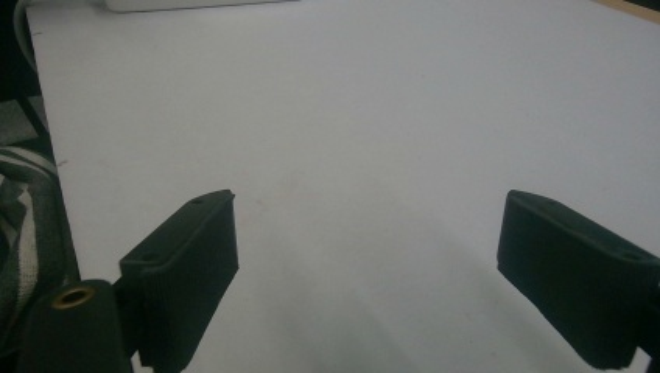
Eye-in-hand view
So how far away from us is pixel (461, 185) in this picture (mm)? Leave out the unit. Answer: 189
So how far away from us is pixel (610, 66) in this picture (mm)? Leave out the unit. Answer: 275
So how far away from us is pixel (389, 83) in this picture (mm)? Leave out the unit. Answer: 255
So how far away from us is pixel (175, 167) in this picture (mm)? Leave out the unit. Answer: 195
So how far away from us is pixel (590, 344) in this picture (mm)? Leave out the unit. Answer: 71
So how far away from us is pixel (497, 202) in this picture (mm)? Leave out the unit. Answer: 181
